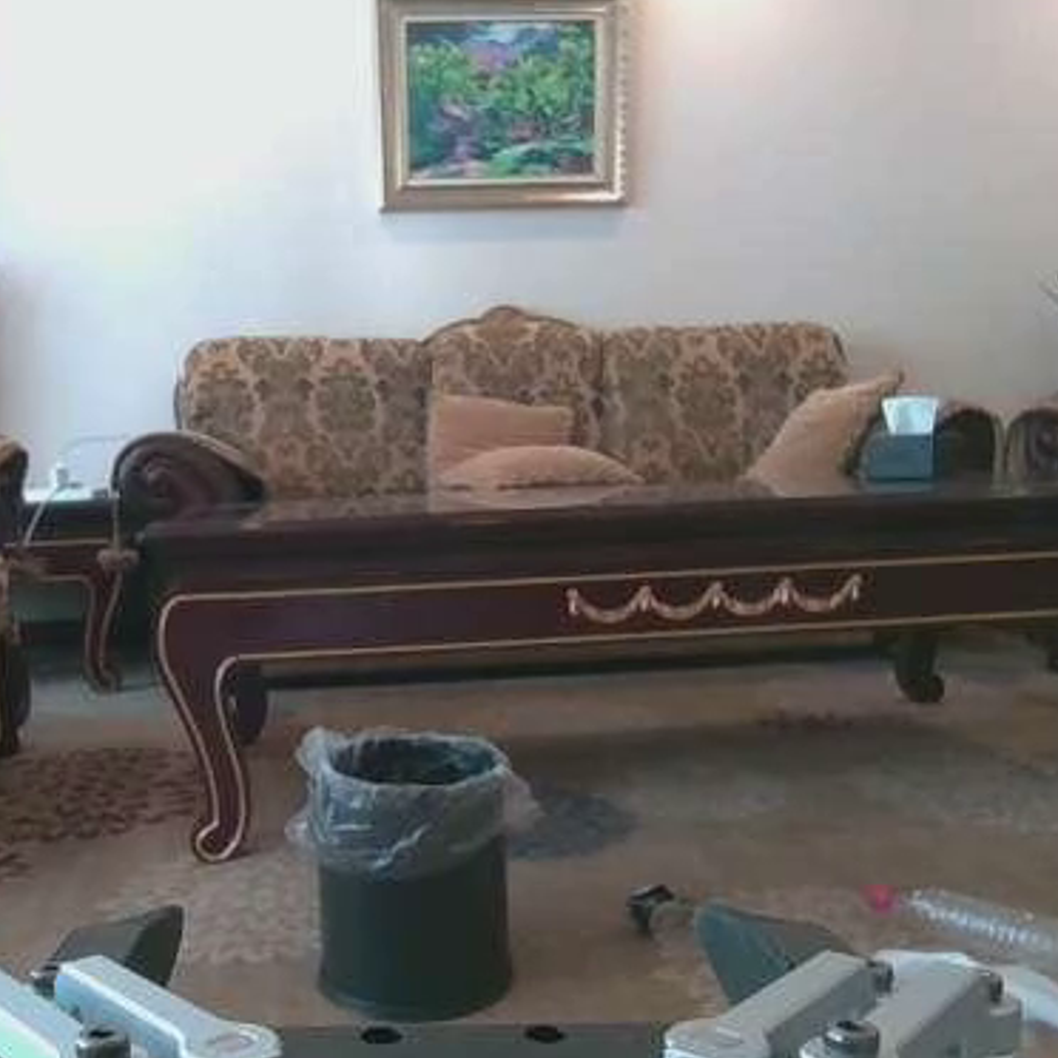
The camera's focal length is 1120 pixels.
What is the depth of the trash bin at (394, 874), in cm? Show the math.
Actual size ≈ 20.2 cm
Opposite edges: (319, 874), (504, 874)
Size in pixels = 504 - 319 = 185 px
Depth = focal length · actual size / size in pixels = 1120 · 20.2 / 185 = 122.3 cm
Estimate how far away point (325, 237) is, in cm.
359.4
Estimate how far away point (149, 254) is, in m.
3.567
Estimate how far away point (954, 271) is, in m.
3.736
